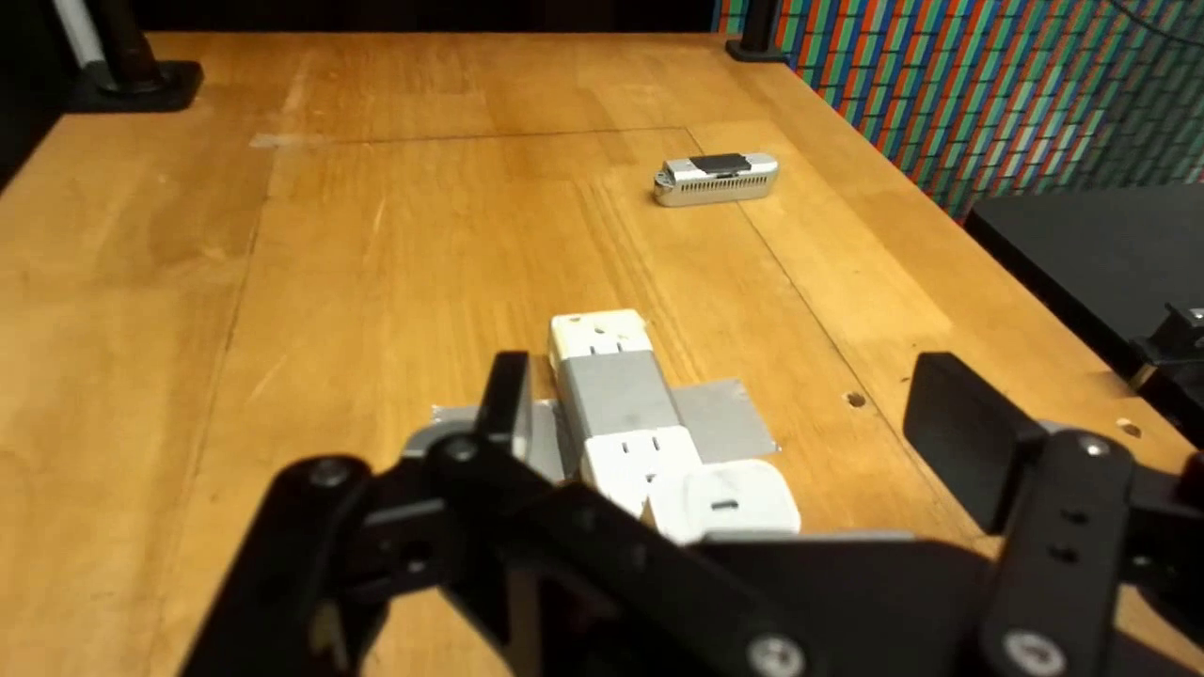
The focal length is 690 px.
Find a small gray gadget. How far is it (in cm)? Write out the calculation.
Position in the image: (700, 180)
Edges: (654, 184), (777, 172)
Size in pixels = √((777 - 654)² + (184 - 172)²) = 124 px
True size ≈ 8.7 cm
Depth = focal length × true size / size in pixels = 690 × 8.7 / 124 = 48.4 cm
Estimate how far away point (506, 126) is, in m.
0.541
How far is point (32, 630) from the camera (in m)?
0.232
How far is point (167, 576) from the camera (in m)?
0.250
